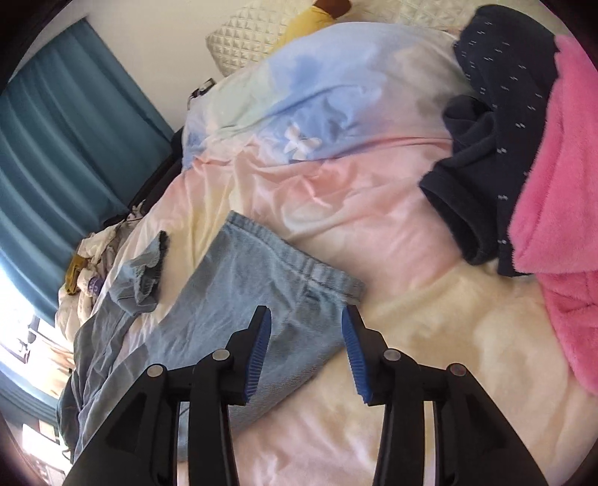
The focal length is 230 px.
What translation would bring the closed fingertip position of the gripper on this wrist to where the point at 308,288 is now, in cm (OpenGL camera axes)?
(0.3, 0.5, -6.6)

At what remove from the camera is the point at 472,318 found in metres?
0.130

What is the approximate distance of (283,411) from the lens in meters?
0.158

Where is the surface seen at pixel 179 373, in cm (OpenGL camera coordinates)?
(-4.6, -4.5, -6.7)

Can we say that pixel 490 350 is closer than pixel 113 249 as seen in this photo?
Yes

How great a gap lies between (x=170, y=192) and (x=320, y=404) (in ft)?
2.255

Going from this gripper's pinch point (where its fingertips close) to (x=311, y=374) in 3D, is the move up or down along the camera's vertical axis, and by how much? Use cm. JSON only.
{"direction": "down", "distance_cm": 6.1}

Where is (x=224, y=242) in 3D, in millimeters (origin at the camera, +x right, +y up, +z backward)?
(-112, 13, -307)

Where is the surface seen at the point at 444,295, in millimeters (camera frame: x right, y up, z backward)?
(107, -34, -150)

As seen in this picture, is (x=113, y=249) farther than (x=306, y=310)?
Yes

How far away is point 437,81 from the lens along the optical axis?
18.5cm

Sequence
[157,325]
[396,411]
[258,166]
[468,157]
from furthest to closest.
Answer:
[258,166] → [157,325] → [468,157] → [396,411]

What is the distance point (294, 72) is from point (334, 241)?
0.278 meters

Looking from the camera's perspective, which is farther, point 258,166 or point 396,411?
point 258,166

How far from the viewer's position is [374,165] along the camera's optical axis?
25.7 centimetres

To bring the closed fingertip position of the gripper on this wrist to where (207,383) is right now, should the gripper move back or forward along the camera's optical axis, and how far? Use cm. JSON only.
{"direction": "back", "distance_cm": 7.0}

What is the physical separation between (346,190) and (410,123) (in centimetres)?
12.5

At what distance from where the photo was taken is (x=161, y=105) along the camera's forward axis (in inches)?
46.67

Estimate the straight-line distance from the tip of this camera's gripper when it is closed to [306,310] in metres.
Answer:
0.061

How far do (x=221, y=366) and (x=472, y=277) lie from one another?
0.588 feet

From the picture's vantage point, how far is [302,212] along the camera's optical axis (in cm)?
26.0

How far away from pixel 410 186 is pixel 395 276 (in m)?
0.099

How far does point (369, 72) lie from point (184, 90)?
136.9 centimetres

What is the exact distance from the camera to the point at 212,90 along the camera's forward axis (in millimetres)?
485

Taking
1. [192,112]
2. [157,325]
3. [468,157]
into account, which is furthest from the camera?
[192,112]

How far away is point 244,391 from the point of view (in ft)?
0.203

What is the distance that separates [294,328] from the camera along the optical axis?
0.187 meters
